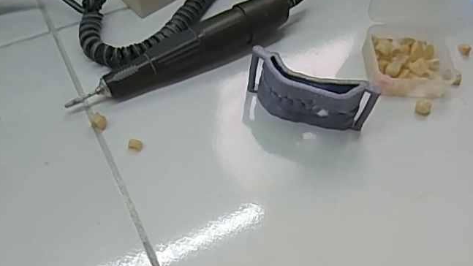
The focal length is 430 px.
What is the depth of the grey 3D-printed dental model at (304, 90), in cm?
27.9
